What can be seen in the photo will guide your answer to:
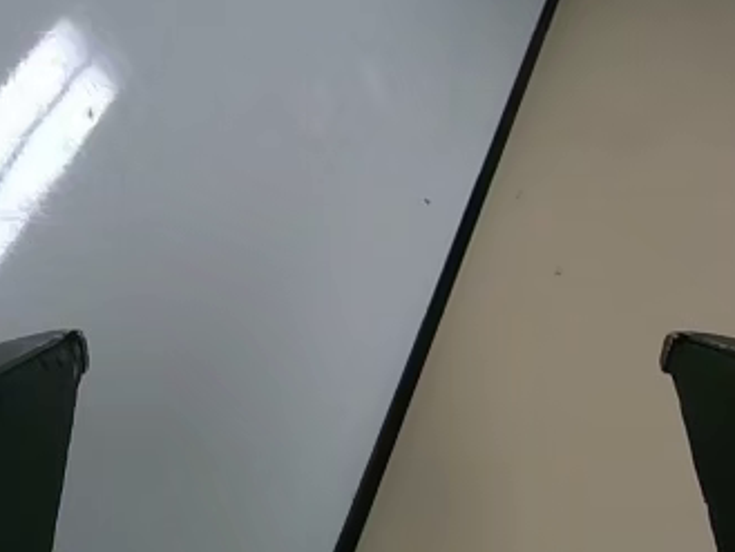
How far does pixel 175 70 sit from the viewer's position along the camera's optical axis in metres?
0.202

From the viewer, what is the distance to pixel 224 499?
17.4cm

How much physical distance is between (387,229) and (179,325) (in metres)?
0.064

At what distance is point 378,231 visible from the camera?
221 millimetres

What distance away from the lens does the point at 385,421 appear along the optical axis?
0.207m

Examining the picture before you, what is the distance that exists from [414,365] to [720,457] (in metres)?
0.125

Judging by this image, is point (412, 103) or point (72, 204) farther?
point (412, 103)

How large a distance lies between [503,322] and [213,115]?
3.55 inches

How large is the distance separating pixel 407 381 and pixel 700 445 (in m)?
0.119

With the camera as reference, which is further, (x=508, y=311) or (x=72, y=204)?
(x=508, y=311)

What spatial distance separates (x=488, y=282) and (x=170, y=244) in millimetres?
89

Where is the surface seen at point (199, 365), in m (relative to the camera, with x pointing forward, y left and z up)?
(0.182, 0.035, -0.019)

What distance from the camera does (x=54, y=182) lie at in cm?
17.6

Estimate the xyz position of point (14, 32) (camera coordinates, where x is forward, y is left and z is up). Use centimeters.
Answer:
(18.2, 7.5, 5.2)

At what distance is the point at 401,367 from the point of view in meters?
0.212

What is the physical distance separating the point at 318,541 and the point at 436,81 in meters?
0.132

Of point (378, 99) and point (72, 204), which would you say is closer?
point (72, 204)

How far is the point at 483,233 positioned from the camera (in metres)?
0.247

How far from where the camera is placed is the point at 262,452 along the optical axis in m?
0.183

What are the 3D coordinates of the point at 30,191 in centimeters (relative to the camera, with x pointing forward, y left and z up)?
(17.3, 6.8, 1.7)

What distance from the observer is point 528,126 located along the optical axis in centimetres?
27.3
